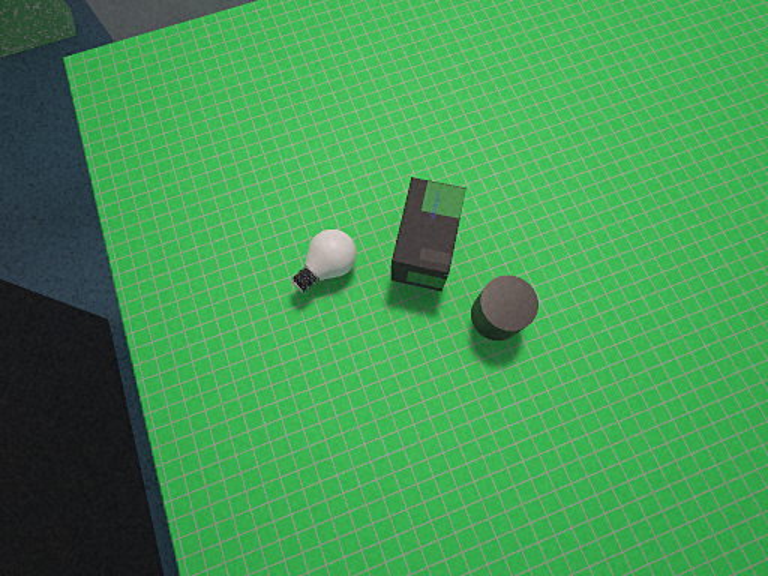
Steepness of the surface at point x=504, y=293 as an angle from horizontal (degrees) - 0 degrees
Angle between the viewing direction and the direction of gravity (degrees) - 16 degrees
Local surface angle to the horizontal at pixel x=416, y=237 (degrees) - 0 degrees
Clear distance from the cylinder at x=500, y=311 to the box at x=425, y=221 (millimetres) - 27 mm
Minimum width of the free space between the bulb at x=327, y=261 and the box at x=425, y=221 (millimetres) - 30 mm
